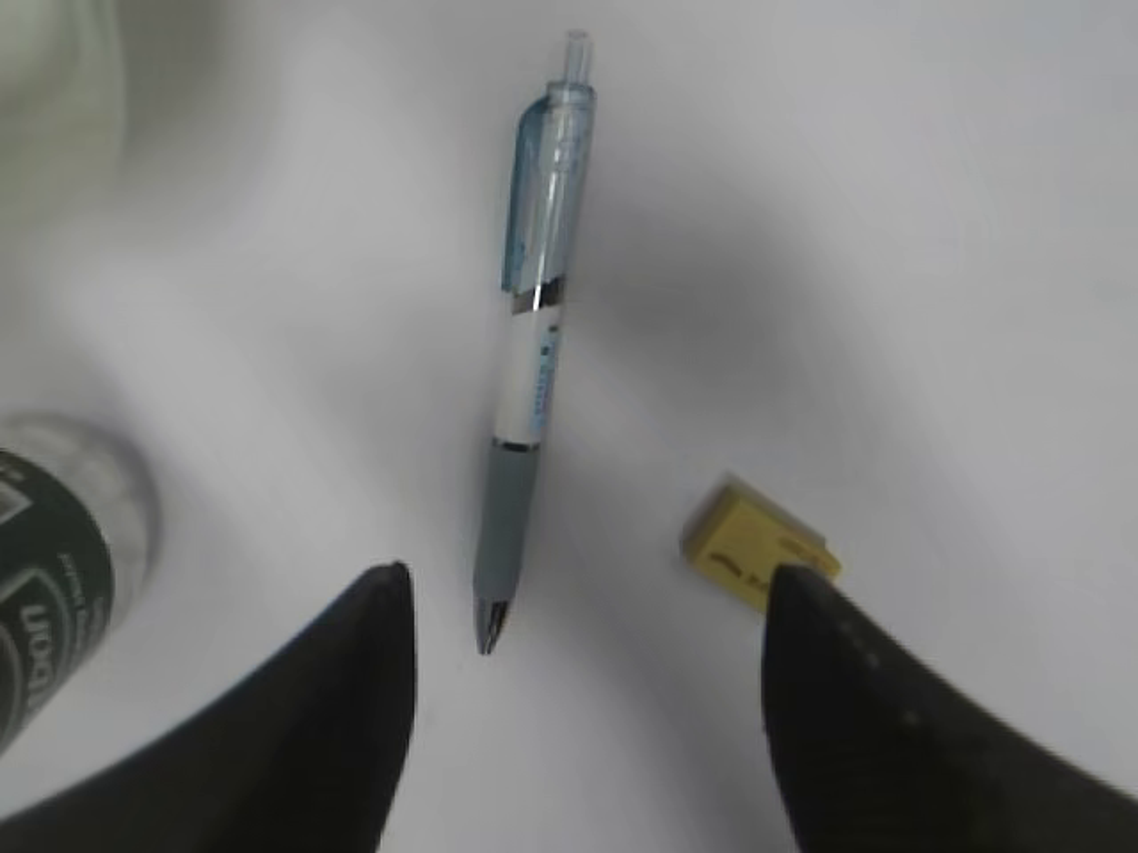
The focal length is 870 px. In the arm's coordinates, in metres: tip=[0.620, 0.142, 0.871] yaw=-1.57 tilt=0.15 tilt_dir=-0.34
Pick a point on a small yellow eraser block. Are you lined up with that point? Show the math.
Small yellow eraser block: at (744, 534)
Spot straight below the gripper: (563, 448)
Error right in the image ≈ 0.044 m
Error up in the image ≈ -0.018 m
Image right, in the arm's axes = (cos(yaw), sin(yaw)) = (cos(-1.57), sin(-1.57)) = (0.001, -1.000)
Image up, in the arm's axes = (-sin(yaw), cos(yaw)) = (1.000, 0.001)
Move = error right · image right + error up · image up = 0.044 · (0.001, -1.000) + (-0.018) · (1.000, 0.001) = (-0.018, -0.044) m
Goal = tip + move = (0.620, 0.142) + (-0.018, -0.044) = (0.602, 0.098) m
Length of the move = √((-0.018)² + (-0.044)²) = 0.048 m
Lined up (within 0.02 m)? 0.048 ≥ 0.02, so no
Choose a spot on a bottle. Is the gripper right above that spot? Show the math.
Bottle: at (77, 493)
Spot straight below the gripper: (563, 448)
Error right in the image ≈ -0.101 m
Error up in the image ≈ 0.000 m
Image right, in the arm's axes = (cos(yaw), sin(yaw)) = (cos(-1.57), sin(-1.57)) = (0.001, -1.000)
Image up, in the arm's axes = (-sin(yaw), cos(yaw)) = (1.000, 0.001)
Move = error right · image right + error up · image up = -0.101 · (0.001, -1.000) + 0.000 · (1.000, 0.001) = (0.000, 0.101) m
Goal = tip + move = (0.620, 0.142) + (0.000, 0.101) = (0.620, 0.243) m
Length of the move = √(0.000² + 0.101²) = 0.101 m
Lined up (within 0.02 m)? 0.101 ≥ 0.02, so no
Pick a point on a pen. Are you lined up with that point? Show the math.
Pen: at (555, 128)
Spot straight below the gripper: (563, 448)
Error right in the image ≈ -0.002 m
Error up in the image ≈ 0.075 m
Image right, in the arm's axes = (cos(yaw), sin(yaw)) = (cos(-1.57), sin(-1.57)) = (0.001, -1.000)
Image up, in the arm's axes = (-sin(yaw), cos(yaw)) = (1.000, 0.001)
Move = error right · image right + error up · image up = -0.002 · (0.001, -1.000) + 0.075 · (1.000, 0.001) = (0.075, 0.002) m
Goal = tip + move = (0.620, 0.142) + (0.075, 0.002) = (0.695, 0.144) m
Length of the move = √(0.075² + 0.002²) = 0.075 m
Lined up (within 0.02 m)? 0.075 ≥ 0.02, so no
